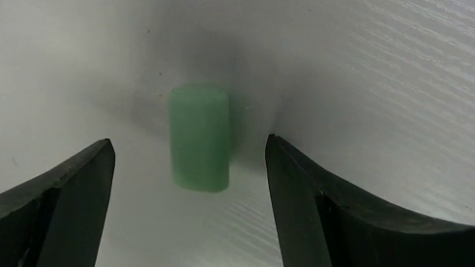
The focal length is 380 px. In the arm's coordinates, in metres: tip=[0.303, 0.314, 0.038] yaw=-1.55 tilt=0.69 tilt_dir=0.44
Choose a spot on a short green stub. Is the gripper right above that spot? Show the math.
Short green stub: pixel (199, 137)
Going straight down, the gripper lands at: (189, 146)
Offset right in the image ≈ 0.005 m
Offset up in the image ≈ 0.005 m
Image right, in the arm's axes = (cos(yaw), sin(yaw)) = (cos(-1.55), sin(-1.55)) = (0.021, -1.000)
Image up, in the arm's axes = (-sin(yaw), cos(yaw)) = (1.000, 0.021)
Move = offset right * image right + offset up * image up = 0.005 * (0.021, -1.000) + 0.005 * (1.000, 0.021) = (0.005, -0.005) m
Target = tip + move = (0.303, 0.314) + (0.005, -0.005) = (0.308, 0.309) m
Distance to move = sqrt(0.005^2 + (-0.005)^2) = 0.007 m
Lined up (within 0.02 m)? 0.007 < 0.02, so yes
